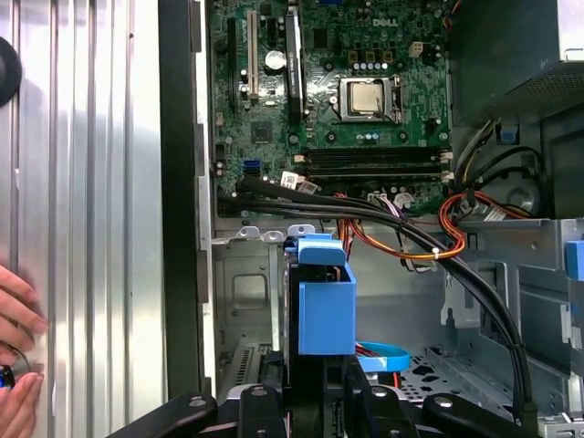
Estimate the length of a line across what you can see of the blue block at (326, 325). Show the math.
Real size ~ 2.5 cm
Opposite edges: (326, 355), (328, 282)
Apparent size = sqrt((328 - 326)**2 + (355 - 282)**2) = 73 px
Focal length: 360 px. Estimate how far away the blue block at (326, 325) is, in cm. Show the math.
Distance from the camera = focal length * real size / apparent size = 360 * 2.5 / 73 = 12.3 cm
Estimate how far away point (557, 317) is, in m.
0.234
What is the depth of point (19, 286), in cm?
35.8
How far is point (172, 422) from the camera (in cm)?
9.3
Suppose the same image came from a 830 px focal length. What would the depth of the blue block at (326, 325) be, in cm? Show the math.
Distance from the camera = focal length * real size / apparent size = 830 * 2.5 / 73 = 28.4 cm
